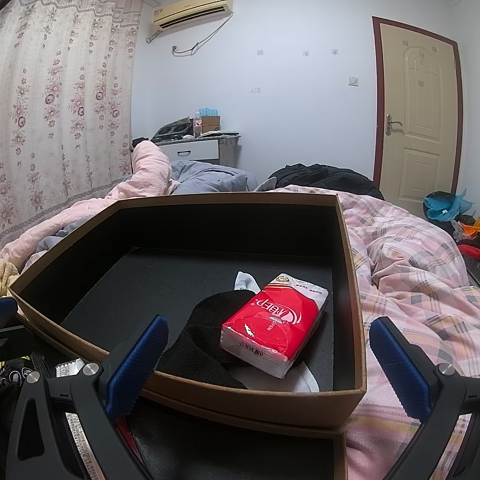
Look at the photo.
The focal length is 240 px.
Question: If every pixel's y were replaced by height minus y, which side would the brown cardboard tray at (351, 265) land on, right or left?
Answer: Right

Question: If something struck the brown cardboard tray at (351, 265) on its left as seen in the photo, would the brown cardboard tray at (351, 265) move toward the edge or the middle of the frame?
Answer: The edge

